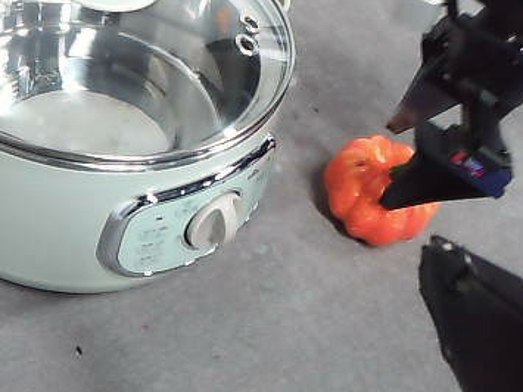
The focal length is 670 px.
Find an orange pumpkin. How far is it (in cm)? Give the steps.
Location: (357, 177)
Opposite edges: (353, 140), (399, 239)
Apparent size = √((399 − 353)² + (239 − 140)²) = 109 px
Real size ≈ 7.9 cm
Distance = focal length × real size / apparent size = 670 × 7.9 / 109 = 48.6 cm
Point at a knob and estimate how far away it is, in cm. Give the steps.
Location: (212, 227)
Opposite edges: (184, 238), (237, 212)
Apparent size = √((237 − 184)² + (238 − 212)²) = 59 px
Real size ≈ 3.3 cm
Distance = focal length × real size / apparent size = 670 × 3.3 / 59 = 37.5 cm
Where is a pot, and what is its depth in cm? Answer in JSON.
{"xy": [81, 70], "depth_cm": 52.4}
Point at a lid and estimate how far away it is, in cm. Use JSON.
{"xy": [75, 33], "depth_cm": 50.1}
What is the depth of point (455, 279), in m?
0.12
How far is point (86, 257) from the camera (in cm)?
37.2
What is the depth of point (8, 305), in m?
0.41
